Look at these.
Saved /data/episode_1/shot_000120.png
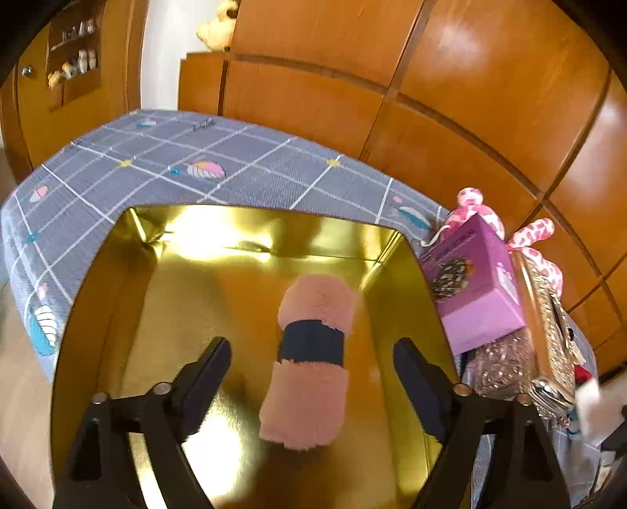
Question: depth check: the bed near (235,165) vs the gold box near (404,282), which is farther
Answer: The more distant is the bed.

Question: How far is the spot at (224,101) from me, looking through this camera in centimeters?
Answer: Maybe 46.9 cm.

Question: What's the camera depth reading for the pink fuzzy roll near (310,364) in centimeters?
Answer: Depth: 14.0 cm.

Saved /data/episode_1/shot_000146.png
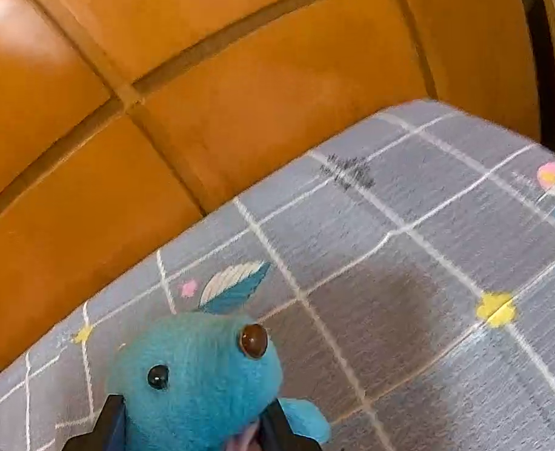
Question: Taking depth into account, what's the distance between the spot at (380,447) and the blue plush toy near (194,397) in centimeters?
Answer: Close to 14.0 cm.

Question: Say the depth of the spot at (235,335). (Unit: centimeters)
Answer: I'd say 10.2 cm.

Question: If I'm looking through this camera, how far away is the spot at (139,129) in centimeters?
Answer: The camera is 36.8 cm from the spot at (139,129).

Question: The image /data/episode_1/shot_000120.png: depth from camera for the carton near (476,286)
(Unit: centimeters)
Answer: Estimated at 15.6 cm.

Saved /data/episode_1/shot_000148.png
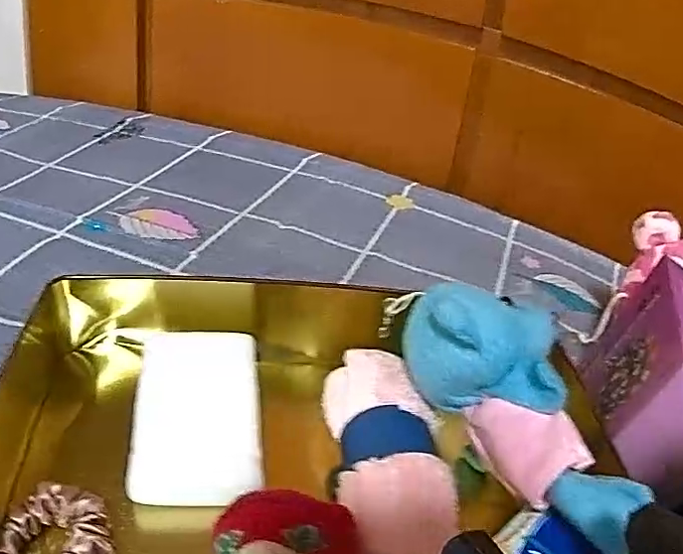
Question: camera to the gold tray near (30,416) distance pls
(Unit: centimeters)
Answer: It's roughly 26.3 cm from the lens.

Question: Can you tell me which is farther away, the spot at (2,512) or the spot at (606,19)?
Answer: The spot at (606,19) is further away.

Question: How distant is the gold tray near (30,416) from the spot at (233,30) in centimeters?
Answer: Close to 50.5 cm.

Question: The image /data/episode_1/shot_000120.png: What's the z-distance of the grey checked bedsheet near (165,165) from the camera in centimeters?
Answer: It's about 30.4 cm away.

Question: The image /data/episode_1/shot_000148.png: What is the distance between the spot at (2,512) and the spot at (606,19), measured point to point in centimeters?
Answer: Straight line: 59.4 cm.

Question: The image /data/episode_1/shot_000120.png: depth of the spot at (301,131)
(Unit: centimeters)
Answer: Estimated at 46.4 cm.

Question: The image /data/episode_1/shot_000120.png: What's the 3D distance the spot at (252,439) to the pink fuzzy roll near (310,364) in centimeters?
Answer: 7.2 cm or so.

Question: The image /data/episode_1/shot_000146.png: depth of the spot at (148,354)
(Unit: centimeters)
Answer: The depth is 10.2 cm.

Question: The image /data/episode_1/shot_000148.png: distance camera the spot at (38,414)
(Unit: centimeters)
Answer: I'd estimate 27.4 cm.

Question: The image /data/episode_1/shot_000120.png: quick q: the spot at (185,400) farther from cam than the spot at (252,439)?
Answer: No.

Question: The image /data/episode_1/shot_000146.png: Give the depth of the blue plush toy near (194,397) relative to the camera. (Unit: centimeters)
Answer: The camera is 9.1 cm from the blue plush toy near (194,397).

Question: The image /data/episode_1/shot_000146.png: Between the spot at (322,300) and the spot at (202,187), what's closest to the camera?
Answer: Pretty sure it's the spot at (322,300).

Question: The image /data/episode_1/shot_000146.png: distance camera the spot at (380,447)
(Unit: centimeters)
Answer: It's about 17.7 cm away.

